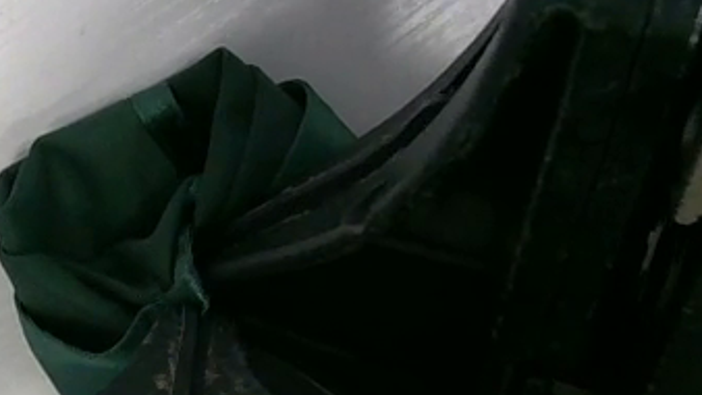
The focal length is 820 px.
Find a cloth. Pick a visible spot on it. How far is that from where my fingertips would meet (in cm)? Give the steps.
Where the fingertips would meet: at (200, 327), depth ≈ 14.9 cm
Cloth: at (102, 208), depth ≈ 16.5 cm
Ahead = object depth - fingertip depth = 16.5 - 14.9 = 1.6 cm
Right of the fingertips ≈ -2.0 cm
Down from the fingertips ≈ -2.2 cm
Distance = √(ahead² + right² + down²) = √(1.6² + (-2.0)² + (-2.2)²) = 3.4 cm
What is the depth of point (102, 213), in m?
0.165
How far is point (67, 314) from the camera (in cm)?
16.2
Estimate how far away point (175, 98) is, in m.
0.168
